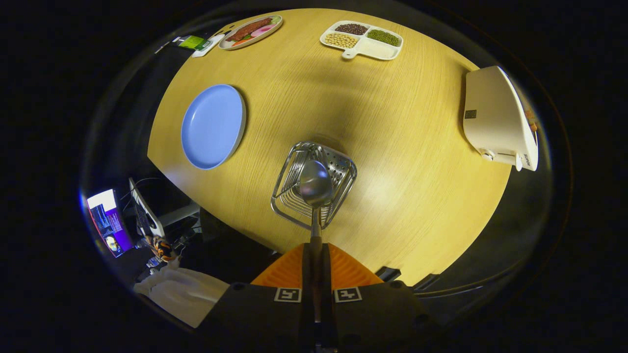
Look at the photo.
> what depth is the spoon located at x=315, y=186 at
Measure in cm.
The spoon located at x=315, y=186 is at a depth of 15.9cm.
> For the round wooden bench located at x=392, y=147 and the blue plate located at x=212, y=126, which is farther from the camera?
Seen from the camera, of the round wooden bench located at x=392, y=147 and the blue plate located at x=212, y=126 the further one is the blue plate.
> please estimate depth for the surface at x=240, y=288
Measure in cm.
From the viewpoint of this photo, the surface at x=240, y=288 is 6.1cm away.
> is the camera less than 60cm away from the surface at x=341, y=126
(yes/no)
Yes.
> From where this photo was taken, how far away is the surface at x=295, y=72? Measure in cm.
The camera sees the surface at x=295, y=72 at a depth of 23.3cm.
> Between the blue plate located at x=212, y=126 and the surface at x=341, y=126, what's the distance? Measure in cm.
The distance from the blue plate located at x=212, y=126 to the surface at x=341, y=126 is 27.5cm.
